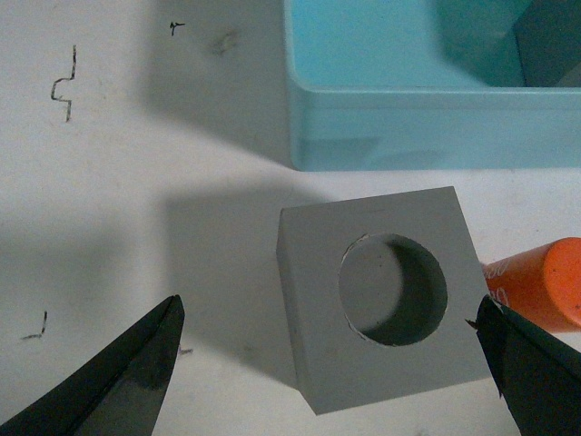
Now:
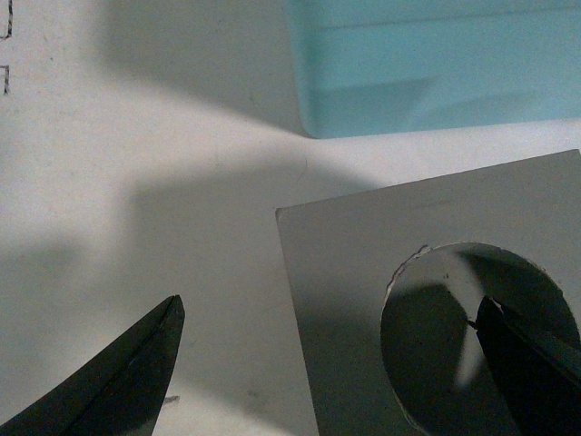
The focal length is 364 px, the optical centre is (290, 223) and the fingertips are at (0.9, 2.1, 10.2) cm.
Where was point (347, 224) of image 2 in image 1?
[321, 219]
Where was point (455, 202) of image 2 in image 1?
[383, 210]
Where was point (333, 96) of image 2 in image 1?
[315, 145]
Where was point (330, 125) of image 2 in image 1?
[312, 163]
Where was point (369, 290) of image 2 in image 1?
[332, 257]
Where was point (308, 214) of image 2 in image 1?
[299, 213]
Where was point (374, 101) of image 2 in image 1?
[342, 149]
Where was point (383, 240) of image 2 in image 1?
[341, 229]
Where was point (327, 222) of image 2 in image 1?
[309, 218]
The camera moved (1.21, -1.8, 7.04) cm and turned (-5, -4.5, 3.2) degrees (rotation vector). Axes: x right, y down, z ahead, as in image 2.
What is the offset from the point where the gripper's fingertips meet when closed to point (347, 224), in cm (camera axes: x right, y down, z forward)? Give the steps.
Same point in image 1: (321, 219)
Lens distortion: small
Corrected for the turn = (321, 219) rotated by (5, 4.5, -3.2) degrees = (349, 184)
Shift in y = 184 - 224 = -40 px
Pixels from centre = 184 - 223 = -39 px
Depth = (focal length * move down - pixels from centre * move ahead) / shift = (364 * (-1.8) - (-39) * 7.04) / (-40) = (-655.2 - (-274.56)) / (-40) = -380.64 / (-40) = 9.5 cm
Right of the camera = (x - centre x) * depth / focal length = (347 - 290) * 9.5 / 364 = 1.5 cm
Down from the camera = (y - centre y) * depth / focal length = (224 - 223) * 9.5 / 364 = 0.0 cm
Offset = (right, down, depth) - fingertips = (1.5, 0.0, 9.5) - (0.9, 2.1, 10.2) = (0.6, -2.1, -0.7) cm
Between the fingers? no
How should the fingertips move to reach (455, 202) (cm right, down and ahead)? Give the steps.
Same point in image 1: (383, 210)
Lens distortion: small
Corrected for the turn = (383, 210) rotated by (5, 4.5, -3.2) degrees = (413, 171)
Shift in x = 413 - 455 = -42 px
Pixels from centre = 413 - 290 = 123 px
Depth = (focal length * move right - pixels from centre * move ahead) / shift = (364 * 1.21 - 123 * 7.04) / (-42) = (440.44 - 865.92) / (-42) = -425.48 / (-42) = 10.1 cm
Right of the camera = (x - centre x) * depth / focal length = (455 - 290) * 10.1 / 364 = 4.6 cm
Down from the camera = (y - centre y) * depth / focal length = (202 - 223) * 10.1 / 364 = -0.6 cm
Offset = (right, down, depth) - fingertips = (4.6, -0.6, 10.1) - (0.9, 2.1, 10.2) = (3.7, -2.7, -0.1) cm
Between the fingers? no
